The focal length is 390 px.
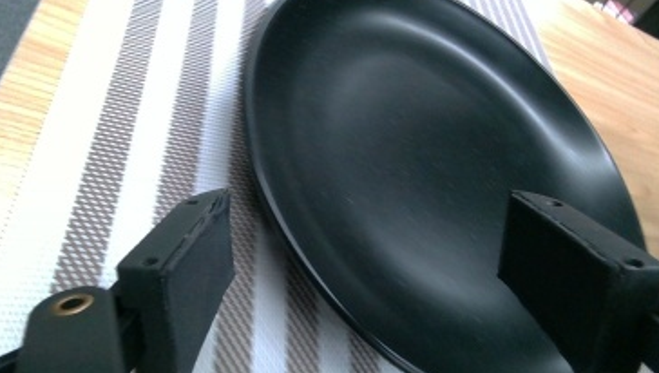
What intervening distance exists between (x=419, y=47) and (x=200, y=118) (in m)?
0.13

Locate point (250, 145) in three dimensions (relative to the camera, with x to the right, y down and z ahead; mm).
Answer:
(-25, -13, 125)

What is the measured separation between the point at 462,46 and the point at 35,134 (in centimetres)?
21.0

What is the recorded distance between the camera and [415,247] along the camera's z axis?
0.535 ft

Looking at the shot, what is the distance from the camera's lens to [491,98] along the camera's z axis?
22.8cm

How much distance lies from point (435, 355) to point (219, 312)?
0.07 metres

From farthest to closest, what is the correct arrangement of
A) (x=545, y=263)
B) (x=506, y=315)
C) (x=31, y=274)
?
1. (x=506, y=315)
2. (x=31, y=274)
3. (x=545, y=263)

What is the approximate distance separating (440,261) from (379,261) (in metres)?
0.03

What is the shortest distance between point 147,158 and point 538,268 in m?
0.12

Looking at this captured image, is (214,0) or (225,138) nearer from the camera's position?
(225,138)

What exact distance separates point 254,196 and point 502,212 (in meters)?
0.12

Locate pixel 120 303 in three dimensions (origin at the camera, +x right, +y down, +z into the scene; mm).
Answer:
(-35, 20, 66)

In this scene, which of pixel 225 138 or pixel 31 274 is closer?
pixel 31 274

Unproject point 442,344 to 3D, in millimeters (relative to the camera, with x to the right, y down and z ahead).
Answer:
(40, 56, 137)

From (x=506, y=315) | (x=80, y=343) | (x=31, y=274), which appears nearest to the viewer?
(x=80, y=343)

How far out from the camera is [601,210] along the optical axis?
8.08 inches

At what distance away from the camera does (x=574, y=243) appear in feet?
0.25

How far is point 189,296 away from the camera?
73 millimetres

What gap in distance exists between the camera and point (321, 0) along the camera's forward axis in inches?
7.10

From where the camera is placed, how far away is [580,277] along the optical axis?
0.07 metres

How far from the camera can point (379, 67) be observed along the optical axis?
0.20 meters

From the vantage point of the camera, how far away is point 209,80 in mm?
162

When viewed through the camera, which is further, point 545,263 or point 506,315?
point 506,315
